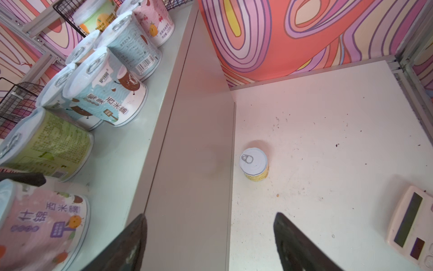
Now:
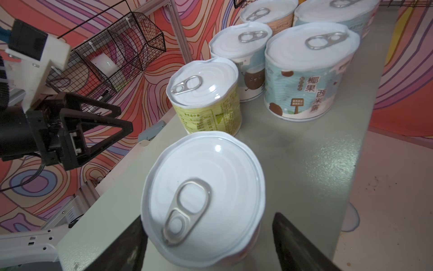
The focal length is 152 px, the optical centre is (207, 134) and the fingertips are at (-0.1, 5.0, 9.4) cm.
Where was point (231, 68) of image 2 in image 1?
[40, 114]
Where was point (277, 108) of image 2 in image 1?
[107, 122]
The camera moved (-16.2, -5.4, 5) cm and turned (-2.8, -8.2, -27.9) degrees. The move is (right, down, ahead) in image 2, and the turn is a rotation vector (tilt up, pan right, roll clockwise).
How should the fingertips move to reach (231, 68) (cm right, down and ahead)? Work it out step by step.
Same point in image 1: (40, 114)
Lens distortion: small
Without the rotation = (40, 114) rotated by (2.8, 8.2, 27.9) degrees = (105, 46)
Disparity in x = 105 - 231 = -126 px
Pixels from centre = 105 - 207 = -102 px
Depth = (focal length * move right - pixels from centre * move ahead) / disparity = (152 * (-16.2) - (-102) * 5) / (-126) = (-2462.4 - (-510)) / (-126) = -1952.4 / (-126) = 15.5 cm
Right of the camera: about 2.4 cm
Down from the camera: about -6.3 cm
From the fingertips = (right, down, depth) - fingertips = (2.4, -6.3, 15.5) - (-0.1, 5.0, 9.4) = (2.5, -11.3, 6.1) cm
Would the fingertips close on that exact spot? no
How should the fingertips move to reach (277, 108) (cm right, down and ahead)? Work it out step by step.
Same point in image 1: (107, 122)
Lens distortion: small
Without the rotation = (107, 122) rotated by (2.8, 8.2, 27.9) degrees = (151, 78)
Disparity in x = 151 - 277 = -126 px
Pixels from centre = 151 - 207 = -56 px
Depth = (focal length * move right - pixels from centre * move ahead) / disparity = (152 * (-16.2) - (-56) * 5) / (-126) = (-2462.4 - (-280)) / (-126) = -2182.4 / (-126) = 17.3 cm
Right of the camera: about 7.9 cm
Down from the camera: about -2.8 cm
From the fingertips = (right, down, depth) - fingertips = (7.9, -2.8, 17.3) - (-0.1, 5.0, 9.4) = (8.0, -7.8, 7.9) cm
Would the fingertips close on that exact spot? no
